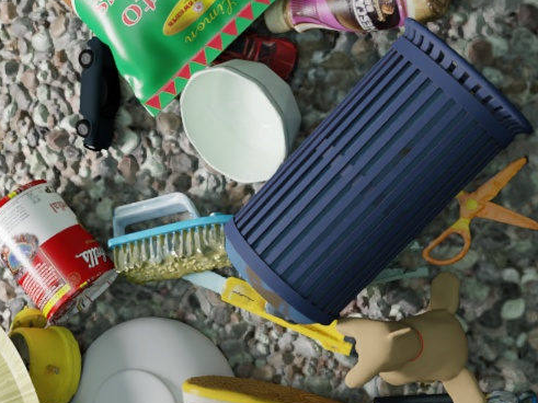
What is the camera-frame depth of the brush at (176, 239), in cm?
96.5
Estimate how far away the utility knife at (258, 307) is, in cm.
95.8
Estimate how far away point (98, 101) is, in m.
0.976
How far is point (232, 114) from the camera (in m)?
0.897
